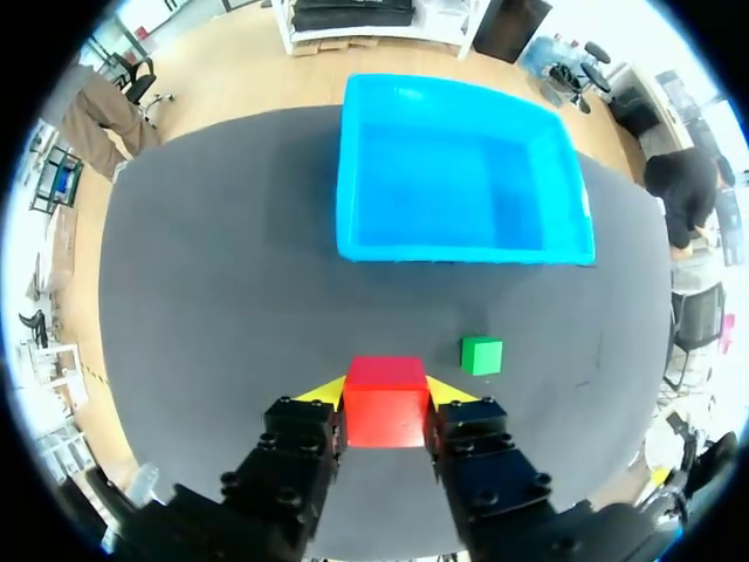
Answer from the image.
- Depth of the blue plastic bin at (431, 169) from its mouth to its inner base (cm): 7
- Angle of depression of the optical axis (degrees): 87
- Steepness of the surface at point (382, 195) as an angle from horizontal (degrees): 3
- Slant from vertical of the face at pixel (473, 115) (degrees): 4
